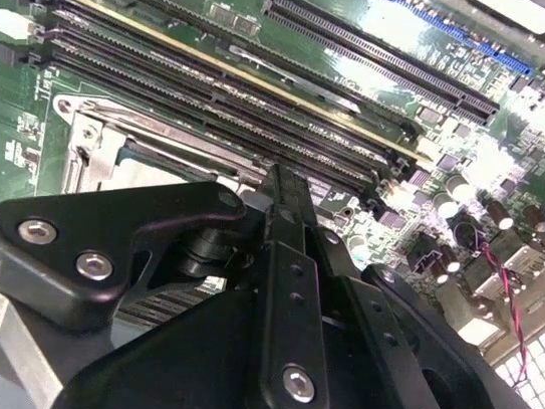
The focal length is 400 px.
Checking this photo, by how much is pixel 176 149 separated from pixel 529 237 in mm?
157

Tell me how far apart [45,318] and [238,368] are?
0.034m

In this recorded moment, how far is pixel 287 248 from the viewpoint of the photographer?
0.098m

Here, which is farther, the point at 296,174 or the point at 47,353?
the point at 296,174

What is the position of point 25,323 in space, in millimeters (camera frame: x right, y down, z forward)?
(-41, 20, 63)

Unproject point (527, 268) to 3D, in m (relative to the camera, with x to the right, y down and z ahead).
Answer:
(0.111, 0.028, 0.176)

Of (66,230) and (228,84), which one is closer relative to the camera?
(66,230)

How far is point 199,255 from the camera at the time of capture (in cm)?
10.5

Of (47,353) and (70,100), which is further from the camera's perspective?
(70,100)

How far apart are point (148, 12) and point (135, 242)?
0.302 feet

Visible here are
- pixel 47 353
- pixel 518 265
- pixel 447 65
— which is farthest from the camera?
pixel 518 265

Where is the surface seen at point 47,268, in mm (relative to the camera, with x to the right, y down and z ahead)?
(-37, 11, 63)

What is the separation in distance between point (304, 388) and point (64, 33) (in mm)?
142

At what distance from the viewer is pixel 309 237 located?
12.4 cm

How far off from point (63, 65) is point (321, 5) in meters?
0.096

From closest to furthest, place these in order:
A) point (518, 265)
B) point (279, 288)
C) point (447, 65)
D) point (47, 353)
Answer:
1. point (47, 353)
2. point (279, 288)
3. point (447, 65)
4. point (518, 265)

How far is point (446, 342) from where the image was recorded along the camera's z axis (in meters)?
0.100

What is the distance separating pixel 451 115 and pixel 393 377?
11.6 centimetres

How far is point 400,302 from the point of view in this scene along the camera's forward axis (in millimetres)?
109

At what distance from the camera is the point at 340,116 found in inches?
6.06

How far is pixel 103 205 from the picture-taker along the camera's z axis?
3.26 inches

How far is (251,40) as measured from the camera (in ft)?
0.468

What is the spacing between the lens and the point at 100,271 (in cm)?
6.8
